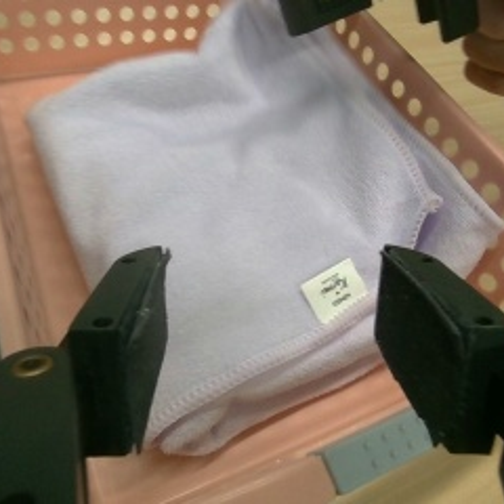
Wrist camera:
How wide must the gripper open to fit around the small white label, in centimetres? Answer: 2.0 cm.
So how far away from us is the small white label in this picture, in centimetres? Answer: 20.7 cm.
